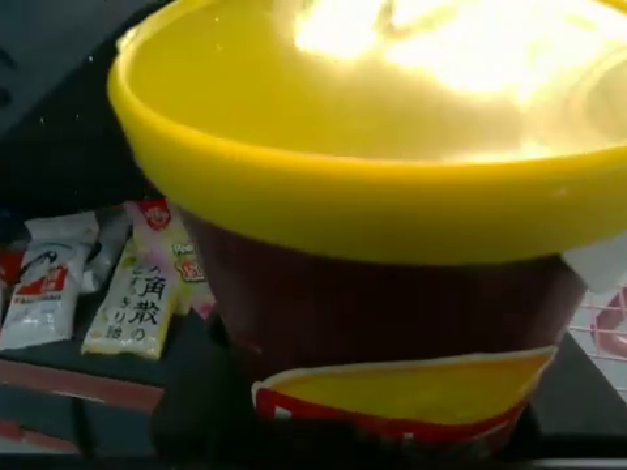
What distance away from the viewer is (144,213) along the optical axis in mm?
467

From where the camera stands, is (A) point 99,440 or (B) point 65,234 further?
(A) point 99,440

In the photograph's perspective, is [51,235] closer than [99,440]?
Yes

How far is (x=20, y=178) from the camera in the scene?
79.1 cm

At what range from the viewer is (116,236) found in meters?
0.719

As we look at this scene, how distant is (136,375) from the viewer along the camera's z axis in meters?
0.552

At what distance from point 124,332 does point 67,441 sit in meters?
0.615

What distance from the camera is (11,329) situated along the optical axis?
65.3 centimetres

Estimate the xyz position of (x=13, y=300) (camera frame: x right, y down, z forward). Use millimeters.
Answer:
(-456, 101, 670)

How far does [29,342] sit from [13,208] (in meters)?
0.360

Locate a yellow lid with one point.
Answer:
[419, 118]

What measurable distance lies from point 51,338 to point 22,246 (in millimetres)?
227

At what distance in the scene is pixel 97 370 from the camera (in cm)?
57.6

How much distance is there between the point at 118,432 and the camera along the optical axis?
3.147 feet

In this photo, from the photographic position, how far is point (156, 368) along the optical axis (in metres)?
0.548

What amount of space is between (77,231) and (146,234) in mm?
313

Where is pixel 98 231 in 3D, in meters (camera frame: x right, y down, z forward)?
(-0.343, -0.005, 0.699)
